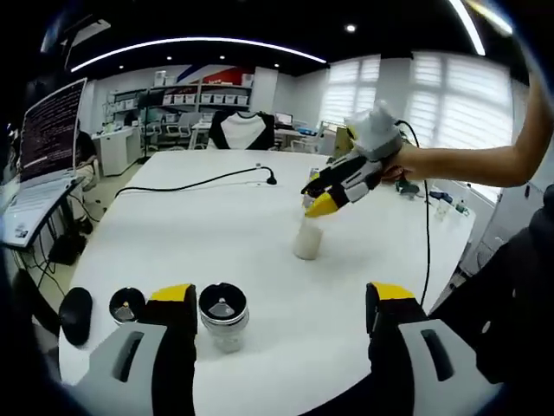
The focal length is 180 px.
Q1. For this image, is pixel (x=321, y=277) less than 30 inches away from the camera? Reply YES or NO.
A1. YES

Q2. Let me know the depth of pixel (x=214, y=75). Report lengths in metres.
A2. 3.795 metres

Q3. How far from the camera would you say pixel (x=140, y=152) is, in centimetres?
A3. 294.2 centimetres

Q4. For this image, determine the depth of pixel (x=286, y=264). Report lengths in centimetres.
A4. 30.7 centimetres

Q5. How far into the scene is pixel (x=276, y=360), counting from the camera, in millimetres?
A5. 155 millimetres

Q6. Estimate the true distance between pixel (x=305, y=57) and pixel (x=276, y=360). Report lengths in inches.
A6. 208.6 inches

